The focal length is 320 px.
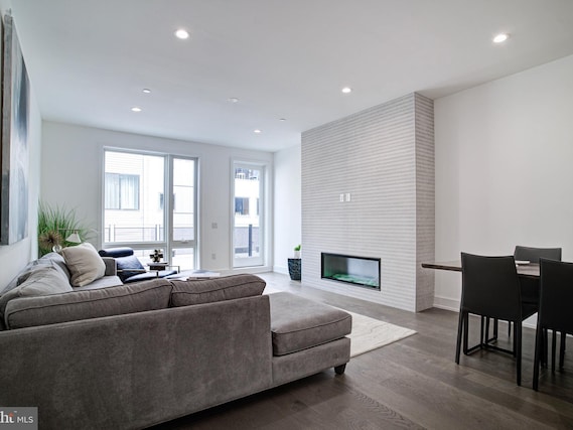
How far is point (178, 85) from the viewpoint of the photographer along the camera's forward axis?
3806 mm

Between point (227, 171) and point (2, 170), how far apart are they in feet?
16.2

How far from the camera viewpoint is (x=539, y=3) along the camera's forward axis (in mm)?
2349

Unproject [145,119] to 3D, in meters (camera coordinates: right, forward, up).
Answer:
(-2.26, 5.08, 1.53)

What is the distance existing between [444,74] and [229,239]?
4998 millimetres

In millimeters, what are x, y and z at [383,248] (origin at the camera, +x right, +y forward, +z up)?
(1367, 4434, -469)

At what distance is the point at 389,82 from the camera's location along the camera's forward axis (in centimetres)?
373

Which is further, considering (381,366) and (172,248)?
(172,248)

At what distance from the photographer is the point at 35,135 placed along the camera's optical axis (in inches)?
164

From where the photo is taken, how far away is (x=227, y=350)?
1835 mm

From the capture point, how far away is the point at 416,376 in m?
2.36

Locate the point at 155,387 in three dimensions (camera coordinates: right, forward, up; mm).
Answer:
(-667, 1617, -879)

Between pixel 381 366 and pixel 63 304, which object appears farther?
pixel 381 366

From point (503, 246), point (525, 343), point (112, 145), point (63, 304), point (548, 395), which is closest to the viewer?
point (63, 304)

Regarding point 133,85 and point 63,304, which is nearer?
point 63,304

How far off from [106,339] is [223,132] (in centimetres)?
482

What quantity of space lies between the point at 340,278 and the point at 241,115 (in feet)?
10.1

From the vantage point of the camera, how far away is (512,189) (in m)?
3.58

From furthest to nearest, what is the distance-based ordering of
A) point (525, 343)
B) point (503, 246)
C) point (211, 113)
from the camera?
point (211, 113)
point (503, 246)
point (525, 343)

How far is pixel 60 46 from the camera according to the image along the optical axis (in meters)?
2.98

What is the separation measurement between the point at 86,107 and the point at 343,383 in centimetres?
487

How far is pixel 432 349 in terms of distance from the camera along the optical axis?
2.85m

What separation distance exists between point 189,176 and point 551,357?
6.12 m
